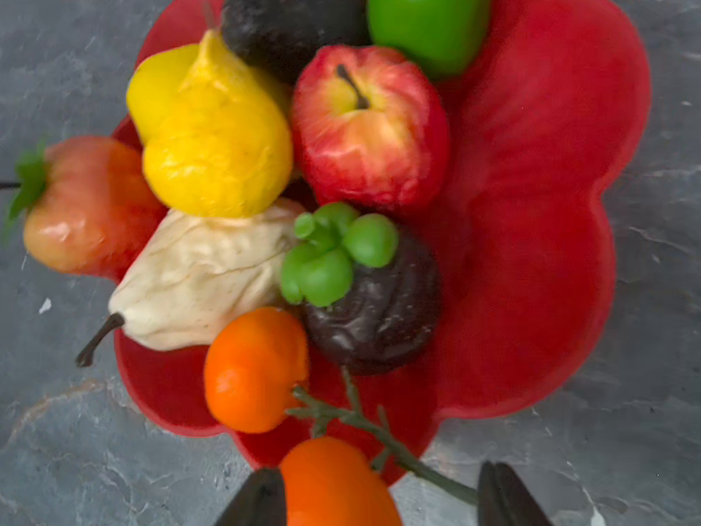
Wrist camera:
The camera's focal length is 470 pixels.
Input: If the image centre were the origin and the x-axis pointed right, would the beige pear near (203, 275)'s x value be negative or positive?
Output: negative
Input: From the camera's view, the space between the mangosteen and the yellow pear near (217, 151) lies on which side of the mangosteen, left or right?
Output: left
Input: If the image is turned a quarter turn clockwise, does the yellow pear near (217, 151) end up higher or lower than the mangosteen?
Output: higher
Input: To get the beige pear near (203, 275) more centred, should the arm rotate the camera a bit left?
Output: yes
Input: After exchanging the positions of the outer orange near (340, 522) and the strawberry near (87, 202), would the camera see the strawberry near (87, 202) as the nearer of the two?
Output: yes
